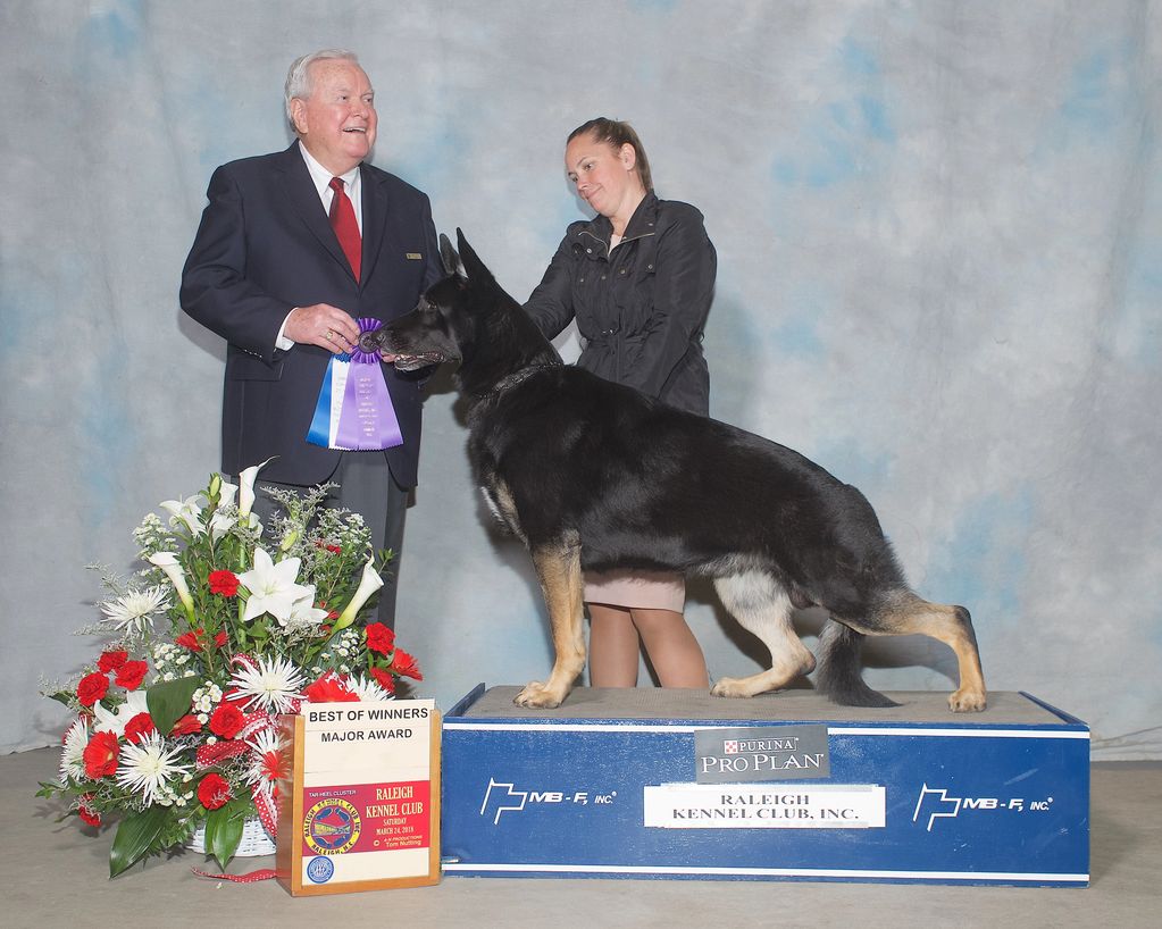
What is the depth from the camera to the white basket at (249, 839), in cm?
331.1
